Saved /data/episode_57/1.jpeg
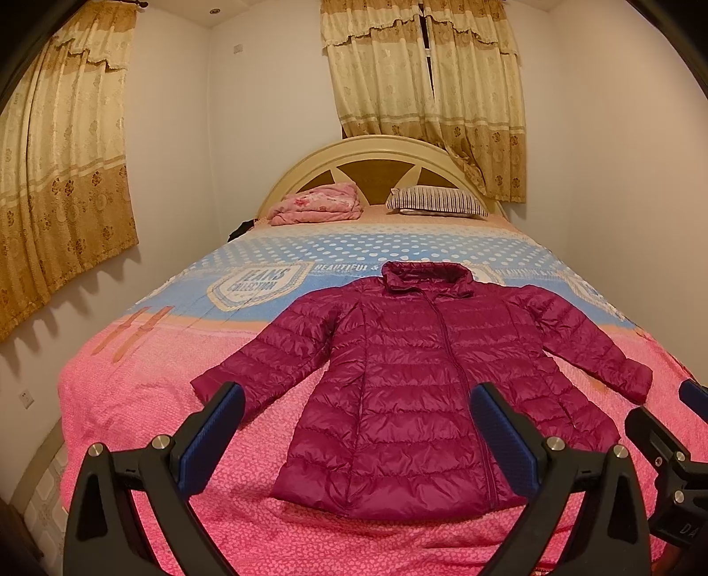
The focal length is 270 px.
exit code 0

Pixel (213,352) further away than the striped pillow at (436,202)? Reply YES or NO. NO
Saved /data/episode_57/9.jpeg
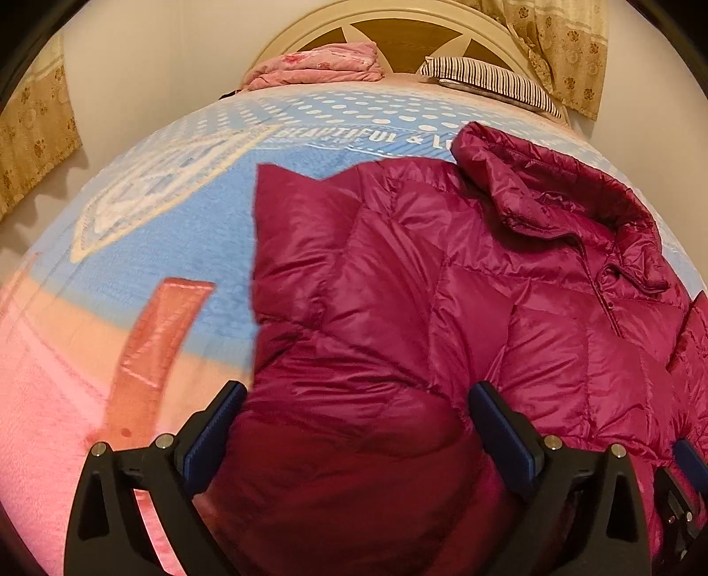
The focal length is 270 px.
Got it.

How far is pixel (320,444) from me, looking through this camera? 0.08 m
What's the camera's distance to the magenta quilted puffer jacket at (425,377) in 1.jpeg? 0.37 m
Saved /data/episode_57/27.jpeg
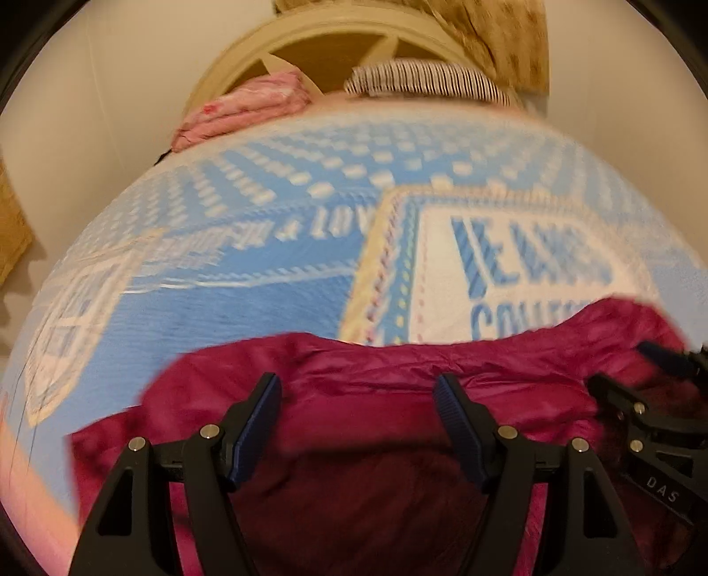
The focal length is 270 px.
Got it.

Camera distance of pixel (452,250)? 0.20 m
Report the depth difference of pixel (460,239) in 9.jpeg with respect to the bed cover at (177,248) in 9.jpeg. -0.04 m
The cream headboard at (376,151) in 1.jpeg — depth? 1.66 m
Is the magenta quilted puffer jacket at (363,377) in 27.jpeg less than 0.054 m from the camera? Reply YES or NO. NO
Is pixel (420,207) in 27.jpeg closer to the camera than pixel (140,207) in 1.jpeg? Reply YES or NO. YES
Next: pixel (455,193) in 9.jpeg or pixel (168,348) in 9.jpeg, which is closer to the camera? pixel (168,348) in 9.jpeg
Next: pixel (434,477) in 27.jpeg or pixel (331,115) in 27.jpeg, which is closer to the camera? pixel (434,477) in 27.jpeg
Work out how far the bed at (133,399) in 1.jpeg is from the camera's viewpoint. 0.35 m
